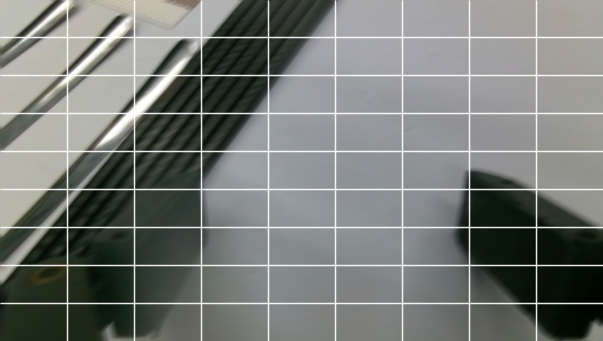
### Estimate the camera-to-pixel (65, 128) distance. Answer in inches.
4.8 inches

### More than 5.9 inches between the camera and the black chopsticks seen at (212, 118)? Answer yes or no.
no

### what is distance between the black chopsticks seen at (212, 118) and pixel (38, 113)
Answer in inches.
2.8 inches

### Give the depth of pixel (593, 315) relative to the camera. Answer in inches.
2.3 inches

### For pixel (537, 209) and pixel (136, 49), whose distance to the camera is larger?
pixel (136, 49)

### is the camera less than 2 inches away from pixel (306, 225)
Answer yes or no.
no

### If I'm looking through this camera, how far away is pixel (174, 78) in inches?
4.9 inches

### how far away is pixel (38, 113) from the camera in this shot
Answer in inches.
4.9 inches

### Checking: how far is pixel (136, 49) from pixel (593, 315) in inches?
6.8 inches

